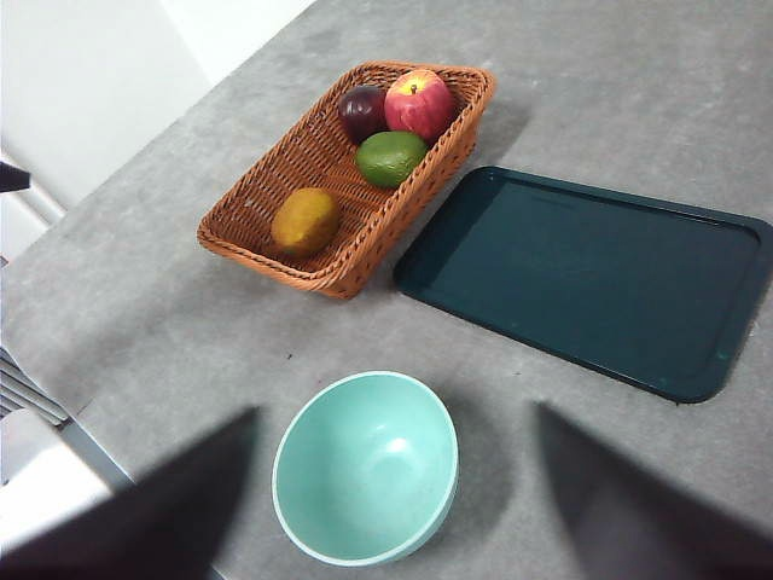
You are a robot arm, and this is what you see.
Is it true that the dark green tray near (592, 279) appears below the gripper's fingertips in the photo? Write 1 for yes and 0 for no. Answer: 0
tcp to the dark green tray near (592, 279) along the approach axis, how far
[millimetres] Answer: approximately 293 millimetres
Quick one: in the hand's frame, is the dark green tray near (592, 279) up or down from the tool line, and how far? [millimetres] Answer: down by 75 millimetres
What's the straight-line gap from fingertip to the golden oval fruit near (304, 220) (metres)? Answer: approximately 0.393 metres
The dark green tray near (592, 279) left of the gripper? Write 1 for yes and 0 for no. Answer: 0
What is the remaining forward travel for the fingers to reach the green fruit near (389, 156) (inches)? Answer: approximately 16.4 inches
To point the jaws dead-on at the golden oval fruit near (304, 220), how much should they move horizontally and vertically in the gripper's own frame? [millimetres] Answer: left by 83 millimetres, then down by 50 millimetres
